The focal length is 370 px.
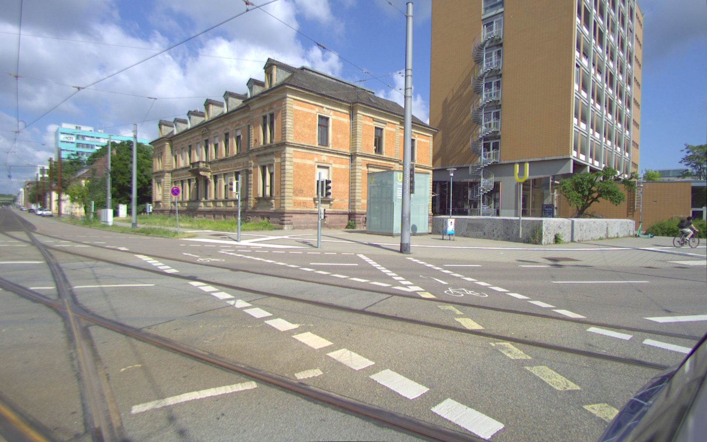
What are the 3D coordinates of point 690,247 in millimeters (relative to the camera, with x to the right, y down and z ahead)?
(17995, 1561, 19264)

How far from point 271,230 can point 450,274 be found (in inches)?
739

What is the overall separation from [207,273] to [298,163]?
2128 centimetres

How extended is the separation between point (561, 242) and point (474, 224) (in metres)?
5.09

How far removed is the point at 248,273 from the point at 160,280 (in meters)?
1.79

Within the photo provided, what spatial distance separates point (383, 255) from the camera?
47.2 ft

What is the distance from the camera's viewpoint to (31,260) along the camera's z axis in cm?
996

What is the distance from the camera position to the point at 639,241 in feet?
71.6

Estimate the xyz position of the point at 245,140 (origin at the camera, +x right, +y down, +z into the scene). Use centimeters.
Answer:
(-978, -700, 3470)

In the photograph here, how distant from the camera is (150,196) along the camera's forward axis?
6293cm

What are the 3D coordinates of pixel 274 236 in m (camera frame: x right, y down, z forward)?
(-4.41, 1.11, 21.68)

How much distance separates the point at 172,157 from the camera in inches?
1962

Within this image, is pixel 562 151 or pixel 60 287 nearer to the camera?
pixel 60 287

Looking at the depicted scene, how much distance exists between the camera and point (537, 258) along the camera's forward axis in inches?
567

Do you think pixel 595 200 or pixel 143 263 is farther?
pixel 595 200

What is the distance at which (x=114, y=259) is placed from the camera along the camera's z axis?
34.7ft

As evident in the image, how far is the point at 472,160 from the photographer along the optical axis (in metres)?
46.9

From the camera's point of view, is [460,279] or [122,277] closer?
[122,277]

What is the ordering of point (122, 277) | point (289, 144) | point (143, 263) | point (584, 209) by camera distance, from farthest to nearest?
point (584, 209), point (289, 144), point (143, 263), point (122, 277)

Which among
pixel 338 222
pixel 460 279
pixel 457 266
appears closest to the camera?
pixel 460 279

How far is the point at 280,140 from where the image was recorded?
28834 mm

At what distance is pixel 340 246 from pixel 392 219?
24.3 feet

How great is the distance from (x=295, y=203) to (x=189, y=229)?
8040mm
